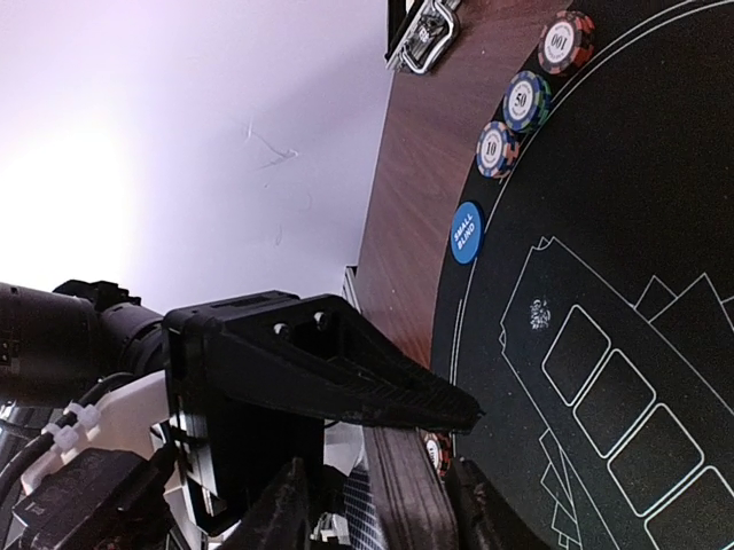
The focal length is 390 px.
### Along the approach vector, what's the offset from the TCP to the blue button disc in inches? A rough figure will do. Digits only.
9

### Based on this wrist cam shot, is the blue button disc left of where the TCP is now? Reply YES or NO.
NO

